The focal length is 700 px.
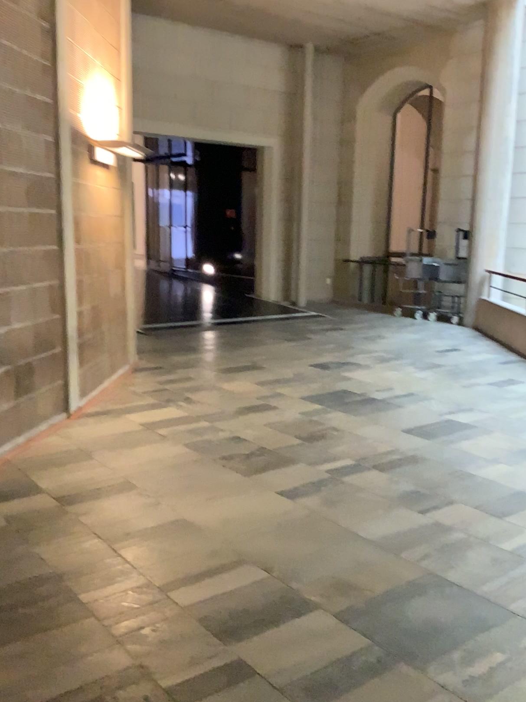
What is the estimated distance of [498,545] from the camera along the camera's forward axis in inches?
131

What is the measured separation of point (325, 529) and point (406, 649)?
104cm

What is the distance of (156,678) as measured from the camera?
7.62ft

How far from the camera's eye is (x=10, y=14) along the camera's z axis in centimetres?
435

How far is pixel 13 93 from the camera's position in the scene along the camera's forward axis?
174 inches

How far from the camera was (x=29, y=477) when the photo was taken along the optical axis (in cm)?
411

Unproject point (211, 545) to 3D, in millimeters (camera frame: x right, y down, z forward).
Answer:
(-244, 925, 3303)

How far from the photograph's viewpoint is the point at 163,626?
2.62 m

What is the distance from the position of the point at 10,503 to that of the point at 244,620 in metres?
1.69

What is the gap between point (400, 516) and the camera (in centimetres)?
367

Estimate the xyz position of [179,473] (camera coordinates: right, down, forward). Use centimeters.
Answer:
(-51, 75, 425)

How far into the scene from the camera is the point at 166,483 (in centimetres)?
408

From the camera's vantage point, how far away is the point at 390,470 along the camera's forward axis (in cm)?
434

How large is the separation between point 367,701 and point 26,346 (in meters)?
3.41

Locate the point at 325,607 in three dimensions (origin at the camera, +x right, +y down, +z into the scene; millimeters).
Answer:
(251, 1027, 2777)
